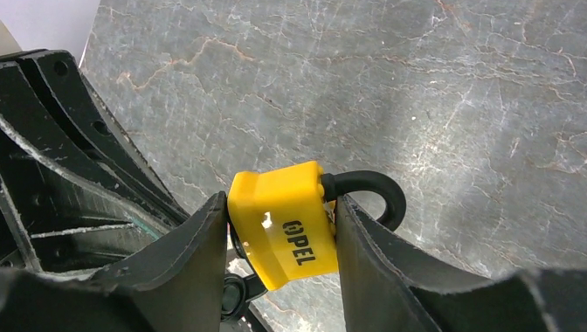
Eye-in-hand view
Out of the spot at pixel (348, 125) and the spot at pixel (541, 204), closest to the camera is the spot at pixel (541, 204).
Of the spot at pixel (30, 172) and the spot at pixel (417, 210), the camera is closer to the spot at pixel (30, 172).
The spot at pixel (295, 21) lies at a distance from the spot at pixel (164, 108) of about 20.3 cm.
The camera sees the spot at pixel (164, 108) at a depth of 44.7 cm.
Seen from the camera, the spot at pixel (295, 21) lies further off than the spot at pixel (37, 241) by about 15.8 cm.
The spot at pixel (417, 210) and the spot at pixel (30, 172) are 22.7 cm apart.
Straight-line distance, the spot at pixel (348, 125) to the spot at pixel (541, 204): 13.7 cm.
